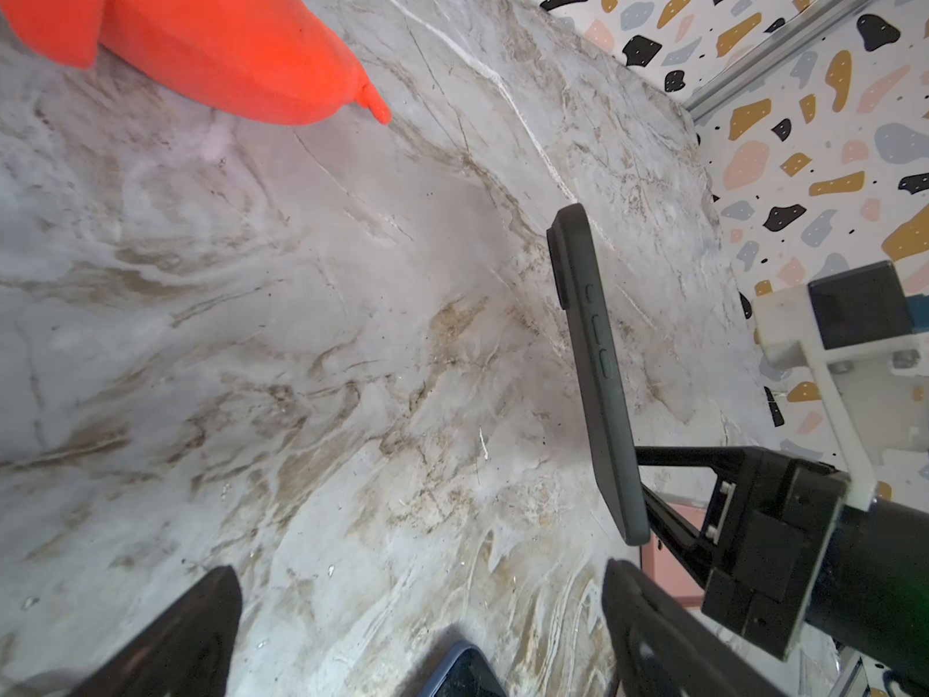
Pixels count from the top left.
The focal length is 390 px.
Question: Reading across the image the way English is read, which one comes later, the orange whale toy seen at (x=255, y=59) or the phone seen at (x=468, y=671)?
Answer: The phone

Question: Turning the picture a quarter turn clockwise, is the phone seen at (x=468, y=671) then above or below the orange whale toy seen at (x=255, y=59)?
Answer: Below

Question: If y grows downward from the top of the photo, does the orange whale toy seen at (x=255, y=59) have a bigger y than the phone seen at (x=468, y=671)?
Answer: No

